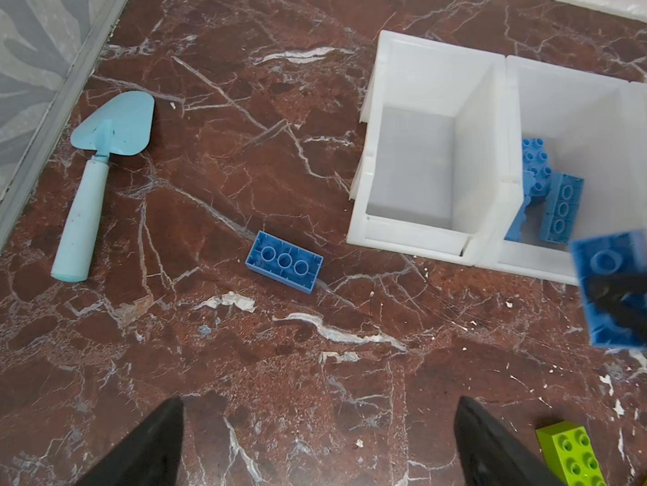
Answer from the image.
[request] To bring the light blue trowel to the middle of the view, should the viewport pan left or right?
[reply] Left.
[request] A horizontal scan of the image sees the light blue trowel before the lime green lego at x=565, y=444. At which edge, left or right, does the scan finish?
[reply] Right.
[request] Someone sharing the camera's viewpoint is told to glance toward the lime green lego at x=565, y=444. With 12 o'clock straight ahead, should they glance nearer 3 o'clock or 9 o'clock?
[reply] 3 o'clock.
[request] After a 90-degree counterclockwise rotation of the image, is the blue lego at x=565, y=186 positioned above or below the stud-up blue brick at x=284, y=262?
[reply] Above.
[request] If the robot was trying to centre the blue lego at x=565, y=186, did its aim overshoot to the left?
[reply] Yes.
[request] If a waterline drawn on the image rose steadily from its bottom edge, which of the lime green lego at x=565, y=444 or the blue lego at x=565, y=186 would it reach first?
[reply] The lime green lego.
